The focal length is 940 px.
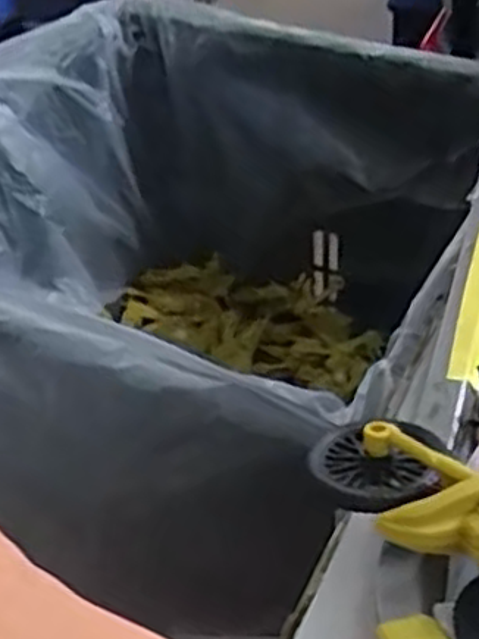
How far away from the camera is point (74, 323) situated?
530 millimetres

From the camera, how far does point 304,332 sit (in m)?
0.93

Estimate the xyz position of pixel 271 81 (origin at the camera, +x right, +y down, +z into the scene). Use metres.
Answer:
(0.029, -0.205, 0.852)

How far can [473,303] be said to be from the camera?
12.25 inches

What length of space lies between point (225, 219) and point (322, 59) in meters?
0.23

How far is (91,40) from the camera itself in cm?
86.6

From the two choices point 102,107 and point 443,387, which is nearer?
point 443,387

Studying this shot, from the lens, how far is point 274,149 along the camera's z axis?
881mm

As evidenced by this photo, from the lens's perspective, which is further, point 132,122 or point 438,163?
point 132,122

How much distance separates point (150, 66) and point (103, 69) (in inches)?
1.99

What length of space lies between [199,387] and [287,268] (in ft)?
1.70

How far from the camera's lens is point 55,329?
52.7 cm

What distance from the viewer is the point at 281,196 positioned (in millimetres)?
923

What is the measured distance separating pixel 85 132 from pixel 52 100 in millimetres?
51

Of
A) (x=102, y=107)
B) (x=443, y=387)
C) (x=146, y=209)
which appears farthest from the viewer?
(x=146, y=209)

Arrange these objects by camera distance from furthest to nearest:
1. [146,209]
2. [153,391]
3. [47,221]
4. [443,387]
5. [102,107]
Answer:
[146,209] → [102,107] → [47,221] → [153,391] → [443,387]

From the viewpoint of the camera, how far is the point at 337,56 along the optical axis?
0.81 meters

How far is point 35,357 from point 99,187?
39.7cm

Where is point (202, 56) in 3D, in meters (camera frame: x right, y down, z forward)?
(-0.031, -0.229, 0.873)

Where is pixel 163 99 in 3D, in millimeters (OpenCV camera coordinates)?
(-69, -204, 926)

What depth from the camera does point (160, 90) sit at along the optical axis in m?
0.92

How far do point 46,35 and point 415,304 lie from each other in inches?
17.97

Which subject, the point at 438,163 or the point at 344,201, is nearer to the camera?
the point at 438,163
